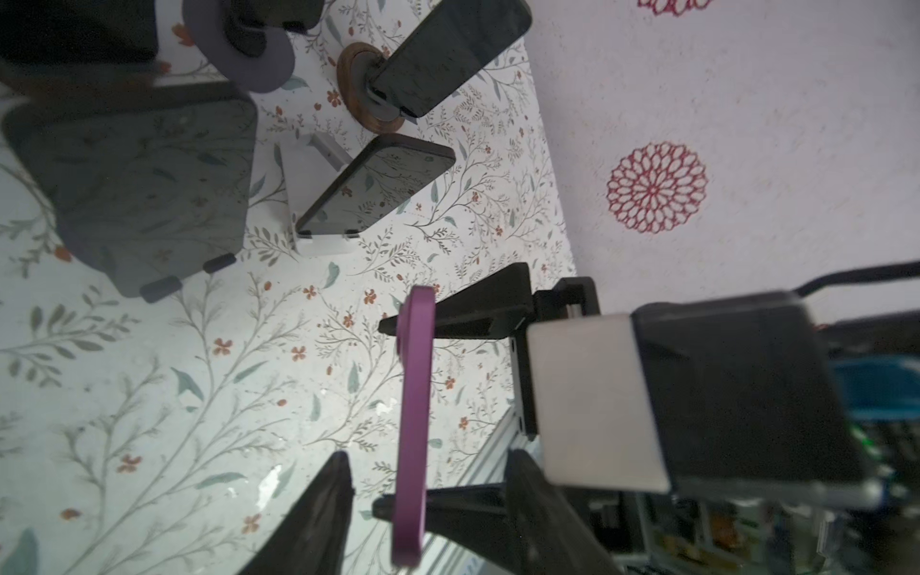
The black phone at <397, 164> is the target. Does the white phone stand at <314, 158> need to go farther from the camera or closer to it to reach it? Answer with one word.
closer
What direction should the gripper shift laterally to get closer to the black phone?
left
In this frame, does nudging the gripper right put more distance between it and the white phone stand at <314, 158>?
yes
